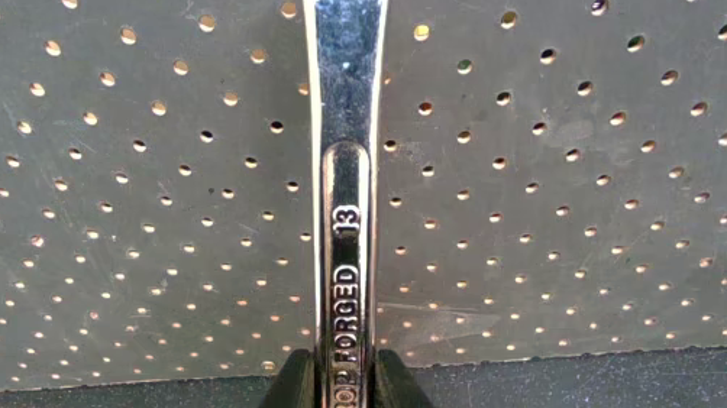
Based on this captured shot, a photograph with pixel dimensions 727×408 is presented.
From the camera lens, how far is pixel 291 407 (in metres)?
0.073

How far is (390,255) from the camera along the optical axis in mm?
203

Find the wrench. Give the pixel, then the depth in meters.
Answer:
[342, 162], 0.077 meters

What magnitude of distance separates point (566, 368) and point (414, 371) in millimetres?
79

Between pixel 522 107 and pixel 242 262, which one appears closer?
pixel 522 107

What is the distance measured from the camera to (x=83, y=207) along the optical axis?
0.183m

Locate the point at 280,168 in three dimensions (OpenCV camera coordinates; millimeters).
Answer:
(-31, -13, 174)

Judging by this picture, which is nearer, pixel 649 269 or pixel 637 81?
pixel 637 81

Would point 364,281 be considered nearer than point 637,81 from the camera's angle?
Yes

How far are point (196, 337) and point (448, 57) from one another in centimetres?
18.6

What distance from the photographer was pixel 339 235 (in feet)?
0.260

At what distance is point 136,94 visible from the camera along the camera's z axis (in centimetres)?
15.4

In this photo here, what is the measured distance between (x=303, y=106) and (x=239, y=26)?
1.27 inches

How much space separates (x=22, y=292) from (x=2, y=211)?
0.175 feet

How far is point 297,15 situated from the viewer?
14.0cm

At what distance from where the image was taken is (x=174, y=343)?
242mm

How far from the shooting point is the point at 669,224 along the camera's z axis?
19.6 cm

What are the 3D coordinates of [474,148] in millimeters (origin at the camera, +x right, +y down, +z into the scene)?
(39, -20, 171)
